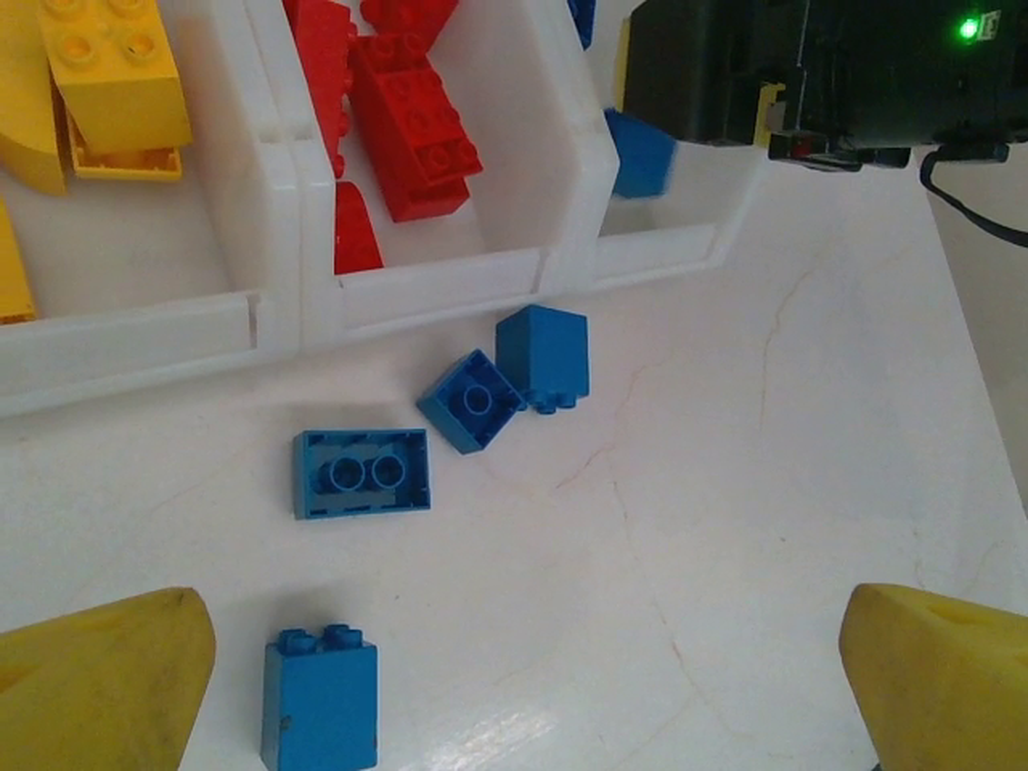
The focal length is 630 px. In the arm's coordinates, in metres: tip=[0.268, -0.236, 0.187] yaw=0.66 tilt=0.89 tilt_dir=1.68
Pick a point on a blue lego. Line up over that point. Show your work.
Blue lego: at (318, 678)
Spot straight below the gripper: (278, 588)
Offset right in the picture ≈ 0.009 m
Offset up in the picture ≈ -0.027 m
Picture right, in the arm's axes = (cos(yaw), sin(yaw)) = (cos(0.66), sin(0.66)) = (0.790, 0.613)
Picture up, in the arm's axes = (-sin(yaw), cos(yaw)) = (-0.613, 0.790)
Move = offset right · picture right + offset up · picture up = 0.009 · (0.790, 0.613) + (-0.027) · (-0.613, 0.790) = (0.024, -0.016) m
Target = tip + move = (0.268, -0.236) + (0.024, -0.016) = (0.292, -0.252) m
Distance to move = √(0.024² + (-0.016)²) = 0.029 m
Lined up to begin with (within 0.02 m)? 0.029 ≥ 0.02, so no
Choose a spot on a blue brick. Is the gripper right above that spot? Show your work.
Blue brick: at (473, 402)
Spot straight below the gripper: (278, 588)
Offset right in the picture ≈ 0.072 m
Offset up in the picture ≈ 0.076 m
Picture right, in the arm's axes = (cos(yaw), sin(yaw)) = (cos(0.66), sin(0.66)) = (0.790, 0.613)
Picture up, in the arm's axes = (-sin(yaw), cos(yaw)) = (-0.613, 0.790)
Move = offset right · picture right + offset up · picture up = 0.072 · (0.790, 0.613) + 0.076 · (-0.613, 0.790) = (0.010, 0.104) m
Target = tip + move = (0.268, -0.236) + (0.010, 0.104) = (0.278, -0.132) m
Distance to move = √(0.010² + 0.104²) = 0.104 m
Lined up (within 0.02 m)? 0.104 ≥ 0.02, so no
